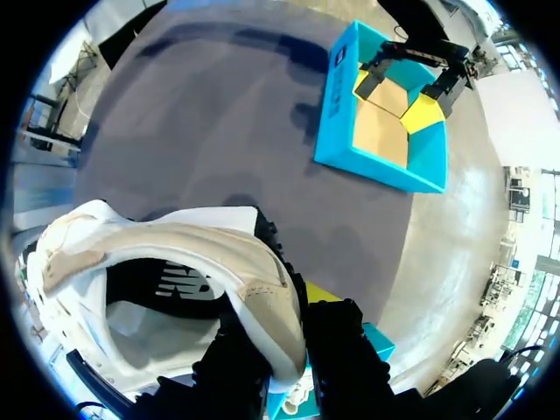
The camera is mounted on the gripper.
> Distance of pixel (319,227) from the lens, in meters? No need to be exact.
Somewhere near 0.40 meters.
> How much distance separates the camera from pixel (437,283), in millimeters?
Roughly 1833 millimeters from the viewpoint.
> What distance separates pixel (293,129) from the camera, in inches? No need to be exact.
It's about 14 inches away.
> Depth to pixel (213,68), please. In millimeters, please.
I'd estimate 294 millimeters.
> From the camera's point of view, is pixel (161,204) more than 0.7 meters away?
No.
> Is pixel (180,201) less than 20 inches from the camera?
Yes.
